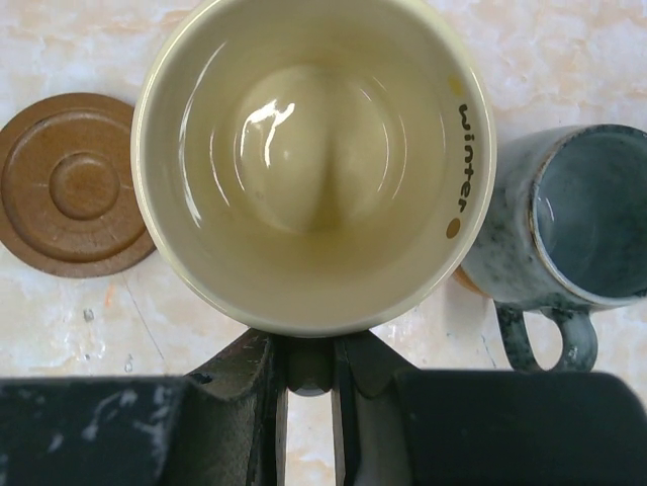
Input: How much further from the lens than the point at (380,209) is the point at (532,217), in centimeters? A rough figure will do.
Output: approximately 3 cm
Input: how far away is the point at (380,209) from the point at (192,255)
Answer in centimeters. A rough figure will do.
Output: approximately 6 cm
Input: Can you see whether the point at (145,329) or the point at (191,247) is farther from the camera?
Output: the point at (145,329)
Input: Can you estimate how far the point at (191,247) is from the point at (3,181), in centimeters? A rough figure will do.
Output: approximately 20 cm
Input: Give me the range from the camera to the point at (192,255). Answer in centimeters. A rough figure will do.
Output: approximately 10 cm
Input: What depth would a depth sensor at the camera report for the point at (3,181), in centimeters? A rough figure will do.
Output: approximately 23 cm
